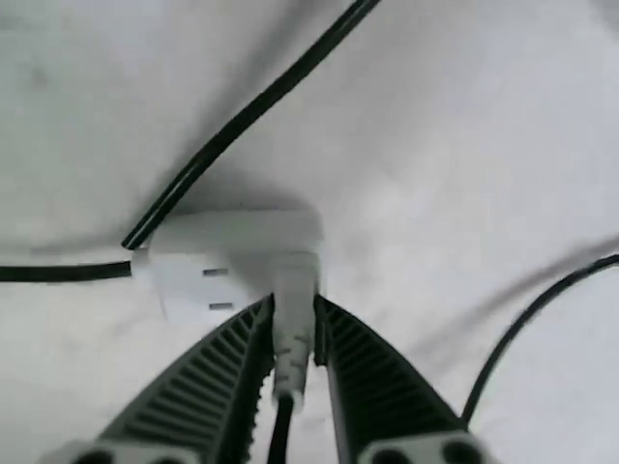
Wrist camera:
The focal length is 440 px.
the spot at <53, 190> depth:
14.1 centimeters
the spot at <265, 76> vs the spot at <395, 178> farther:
The spot at <395, 178>
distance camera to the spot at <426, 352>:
17.9 centimeters
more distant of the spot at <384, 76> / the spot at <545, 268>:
The spot at <545, 268>
